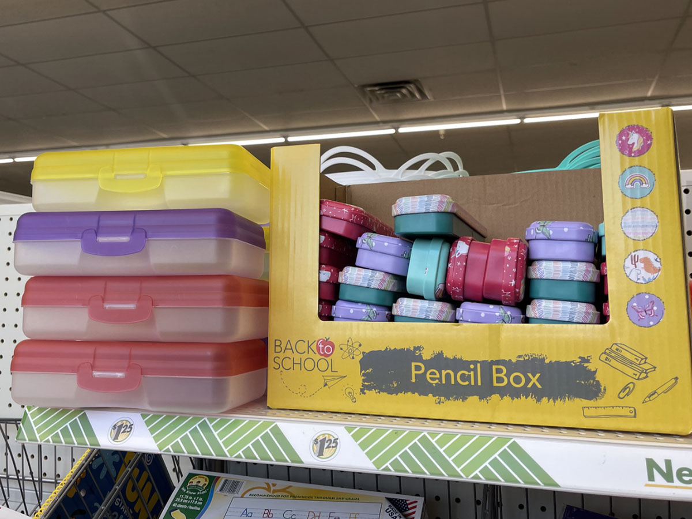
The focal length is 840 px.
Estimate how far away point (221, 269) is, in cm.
67.3
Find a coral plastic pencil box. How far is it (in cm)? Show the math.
Position in the image: (139, 375)
Endpoints: (12, 375), (266, 375)
Apparent span = 266 − 12 = 254 px
Real span ≈ 20.5 cm
Distance from the camera = focal length × real span / apparent span = 840 × 20.5 / 254 = 67.8 cm
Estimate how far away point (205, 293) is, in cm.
66.9
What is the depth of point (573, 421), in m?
0.609
